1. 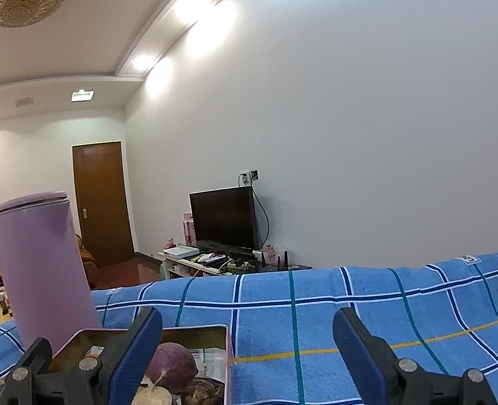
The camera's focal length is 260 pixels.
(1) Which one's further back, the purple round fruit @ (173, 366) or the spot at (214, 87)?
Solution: spot at (214, 87)
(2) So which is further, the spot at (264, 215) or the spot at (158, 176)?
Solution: spot at (158, 176)
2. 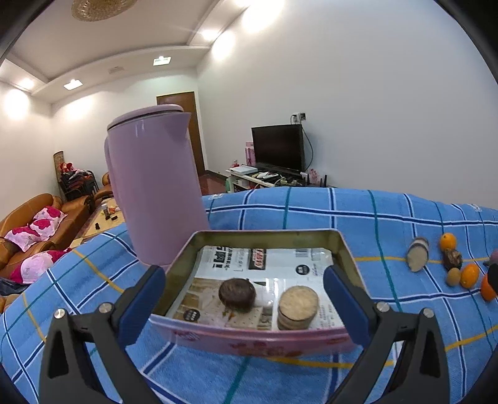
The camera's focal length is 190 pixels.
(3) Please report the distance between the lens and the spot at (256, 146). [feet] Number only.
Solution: 7.0
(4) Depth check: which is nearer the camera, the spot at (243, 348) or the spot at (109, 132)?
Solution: spot at (243, 348)
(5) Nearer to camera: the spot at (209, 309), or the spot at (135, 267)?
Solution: spot at (209, 309)
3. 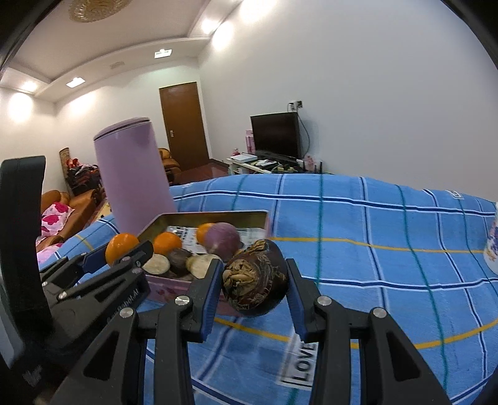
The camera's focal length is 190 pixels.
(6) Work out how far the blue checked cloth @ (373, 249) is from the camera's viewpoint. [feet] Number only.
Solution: 0.8
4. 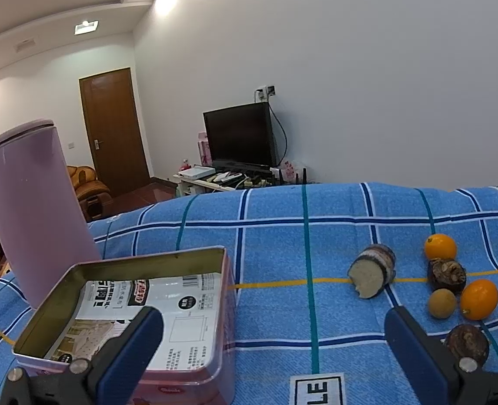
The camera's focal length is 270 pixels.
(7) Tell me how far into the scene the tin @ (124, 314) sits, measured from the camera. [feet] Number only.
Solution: 0.8
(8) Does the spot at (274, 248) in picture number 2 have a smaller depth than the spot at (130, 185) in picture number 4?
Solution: Yep.
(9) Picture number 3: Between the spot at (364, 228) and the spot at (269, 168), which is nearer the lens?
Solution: spot at (364, 228)
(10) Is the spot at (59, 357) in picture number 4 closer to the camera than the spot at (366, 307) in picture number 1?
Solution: Yep.
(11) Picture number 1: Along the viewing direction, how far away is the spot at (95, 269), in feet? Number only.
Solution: 9.0
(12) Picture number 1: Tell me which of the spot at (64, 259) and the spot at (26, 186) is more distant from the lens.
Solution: spot at (26, 186)
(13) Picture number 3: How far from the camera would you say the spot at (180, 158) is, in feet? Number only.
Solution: 13.2
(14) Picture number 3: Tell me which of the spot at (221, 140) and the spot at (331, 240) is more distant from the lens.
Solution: spot at (221, 140)
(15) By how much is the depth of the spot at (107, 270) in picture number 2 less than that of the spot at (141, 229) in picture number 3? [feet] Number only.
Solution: 0.2
